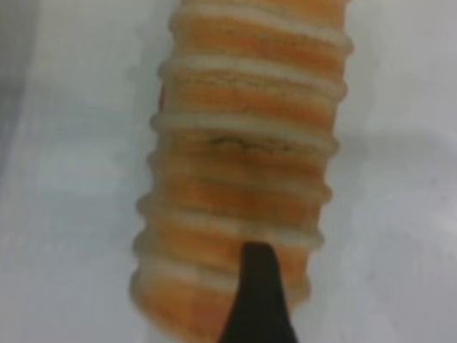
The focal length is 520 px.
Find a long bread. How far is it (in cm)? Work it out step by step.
Position in the image: (250, 138)
Edges: (155, 130), (331, 157)
Size in the image = sqrt((331 - 155)**2 + (157 - 130)**2) = 178 px
Physical size ~ 5.9 cm
Depth = focal length * physical size / size in the image = 520 * 5.9 / 178 = 17.2 cm
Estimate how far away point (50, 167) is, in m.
0.21
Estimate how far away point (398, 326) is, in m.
0.20
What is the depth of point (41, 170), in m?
0.21
